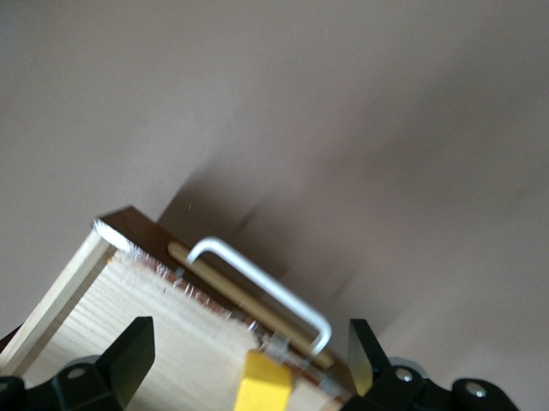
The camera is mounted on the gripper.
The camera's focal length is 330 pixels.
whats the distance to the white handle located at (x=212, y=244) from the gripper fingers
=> 0.158 meters
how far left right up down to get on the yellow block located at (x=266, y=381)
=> 0.001 meters to the right, 0.149 meters down
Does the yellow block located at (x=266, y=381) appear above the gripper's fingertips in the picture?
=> no
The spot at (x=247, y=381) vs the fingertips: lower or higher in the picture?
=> lower
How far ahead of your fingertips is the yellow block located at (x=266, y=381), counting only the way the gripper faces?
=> 0.174 meters
